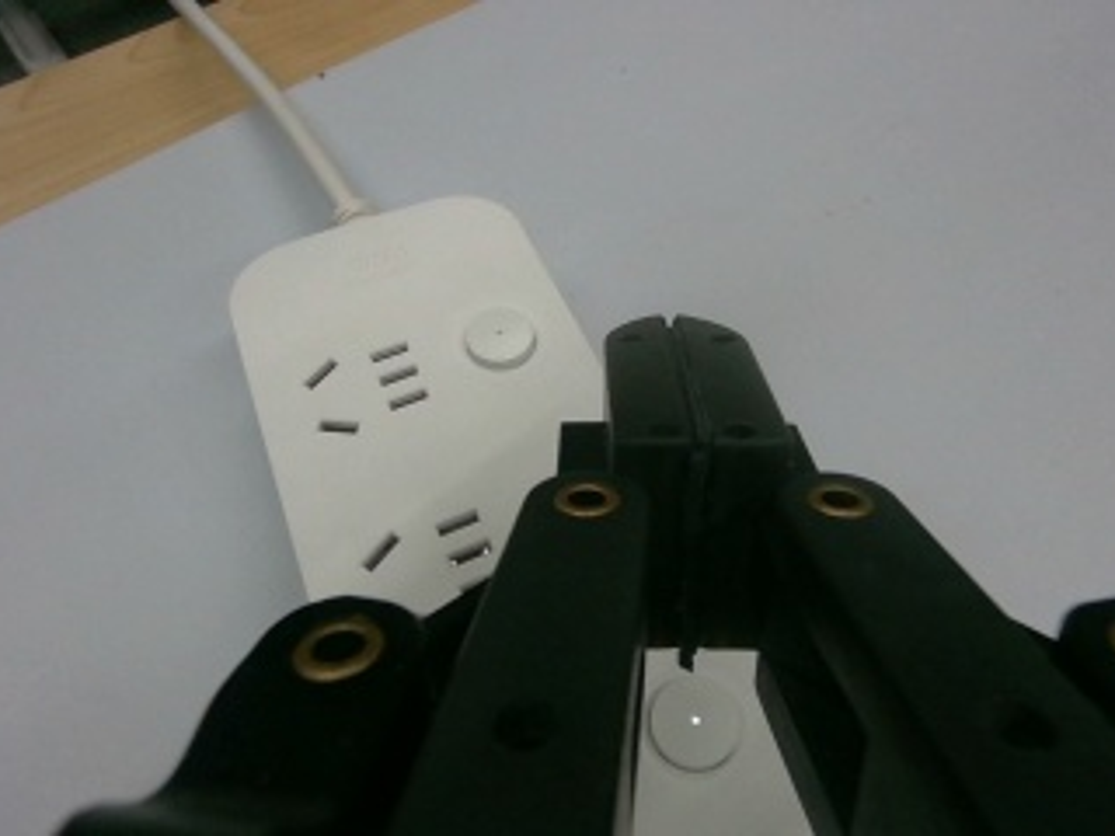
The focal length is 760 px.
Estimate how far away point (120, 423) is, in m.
0.18
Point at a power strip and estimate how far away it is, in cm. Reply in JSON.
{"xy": [419, 357], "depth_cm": 16.0}
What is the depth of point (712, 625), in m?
0.09
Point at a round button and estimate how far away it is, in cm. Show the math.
Position in the image: (695, 719)
Endpoints: (674, 764), (715, 683)
Apparent size = sqrt((715 - 674)**2 + (764 - 683)**2) = 91 px
Physical size ~ 1.4 cm
Depth = focal length * physical size / apparent size = 760 * 1.4 / 91 = 11.7 cm
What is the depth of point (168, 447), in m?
0.18
